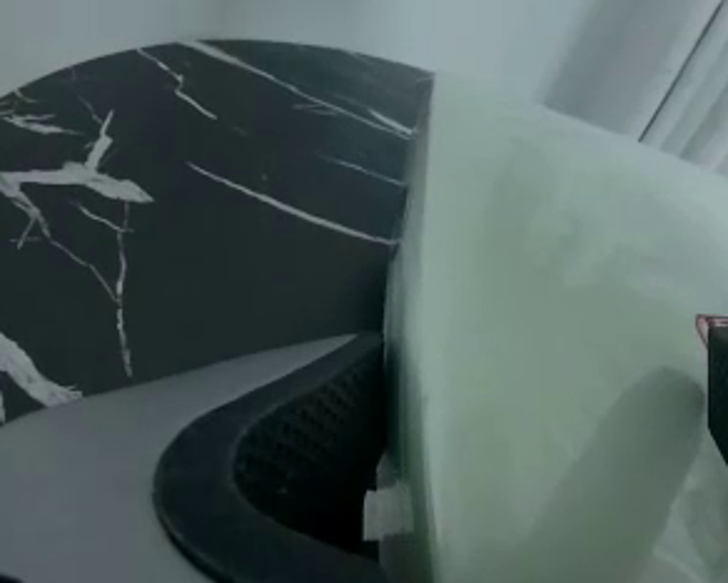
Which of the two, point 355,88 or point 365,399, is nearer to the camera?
point 365,399

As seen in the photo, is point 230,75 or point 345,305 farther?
point 230,75

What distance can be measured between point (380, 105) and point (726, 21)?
2.307 feet

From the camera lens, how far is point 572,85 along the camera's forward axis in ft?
2.536

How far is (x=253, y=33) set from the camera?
1.193 feet

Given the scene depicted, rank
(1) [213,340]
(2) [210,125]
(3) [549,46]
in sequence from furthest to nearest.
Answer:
(3) [549,46], (2) [210,125], (1) [213,340]

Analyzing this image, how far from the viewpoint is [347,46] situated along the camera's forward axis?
1.417 feet

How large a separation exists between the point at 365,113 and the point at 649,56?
2.620 ft

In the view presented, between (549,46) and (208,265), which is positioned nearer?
(208,265)

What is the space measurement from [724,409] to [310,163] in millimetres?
256

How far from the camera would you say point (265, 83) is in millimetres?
315

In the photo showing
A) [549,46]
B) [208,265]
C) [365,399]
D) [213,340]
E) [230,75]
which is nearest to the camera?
[365,399]

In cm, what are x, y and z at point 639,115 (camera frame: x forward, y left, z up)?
(56.3, -54.2, 33.7)

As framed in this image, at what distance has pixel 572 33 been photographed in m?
0.667

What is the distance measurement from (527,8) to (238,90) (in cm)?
58.6

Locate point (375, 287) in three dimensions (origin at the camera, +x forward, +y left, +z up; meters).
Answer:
(0.207, -0.006, 0.002)

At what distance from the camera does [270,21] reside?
361 mm

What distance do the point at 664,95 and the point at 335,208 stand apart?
2.398 feet

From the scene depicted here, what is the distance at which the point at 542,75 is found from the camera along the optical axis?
73.6 centimetres

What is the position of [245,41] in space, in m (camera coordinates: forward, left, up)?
(0.362, 0.145, 0.242)

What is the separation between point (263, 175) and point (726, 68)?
819 mm

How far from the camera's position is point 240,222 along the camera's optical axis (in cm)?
21.2

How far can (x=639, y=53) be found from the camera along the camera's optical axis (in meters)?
0.606
